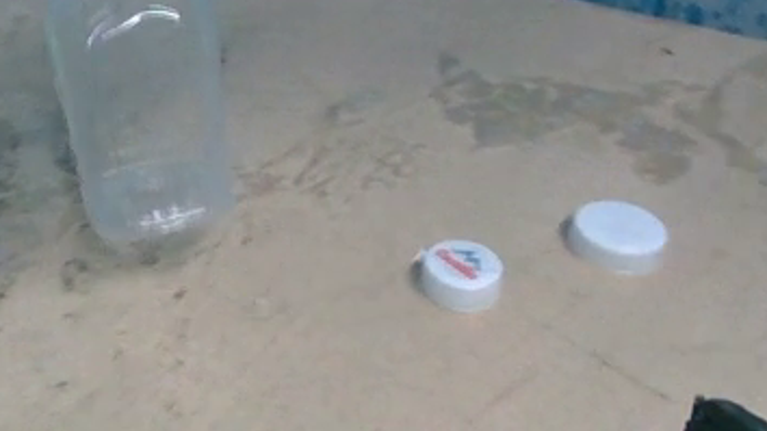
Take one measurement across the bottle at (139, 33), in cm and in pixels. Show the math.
True size ≈ 5.8 cm
Edge pixels: (50, 47), (215, 23)
Size in pixels = √((215 - 50)² + (47 - 23)²) = 167 px
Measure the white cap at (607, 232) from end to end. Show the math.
True size ≈ 3.9 cm
Edge pixels: (571, 220), (661, 250)
Size in pixels = √((661 - 571)² + (250 - 220)²) = 95 px
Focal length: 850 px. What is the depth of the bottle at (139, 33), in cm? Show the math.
Depth = focal length × true size / size in pixels = 850 × 5.8 / 167 = 29.5 cm
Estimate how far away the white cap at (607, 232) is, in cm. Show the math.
Depth = focal length × true size / size in pixels = 850 × 3.9 / 95 = 34.9 cm
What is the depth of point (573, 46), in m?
0.56
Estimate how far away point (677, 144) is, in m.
0.45
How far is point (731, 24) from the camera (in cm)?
63.4
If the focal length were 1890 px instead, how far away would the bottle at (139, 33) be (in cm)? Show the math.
Depth = focal length × true size / size in pixels = 1890 × 5.8 / 167 = 65.6 cm
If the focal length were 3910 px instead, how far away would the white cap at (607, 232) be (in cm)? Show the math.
Depth = focal length × true size / size in pixels = 3910 × 3.9 / 95 = 160.5 cm
